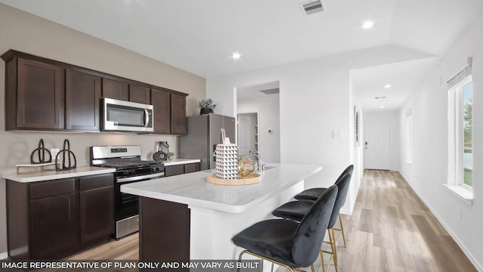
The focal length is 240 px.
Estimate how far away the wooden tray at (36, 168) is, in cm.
236.3
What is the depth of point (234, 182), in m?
1.612
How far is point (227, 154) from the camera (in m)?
1.631
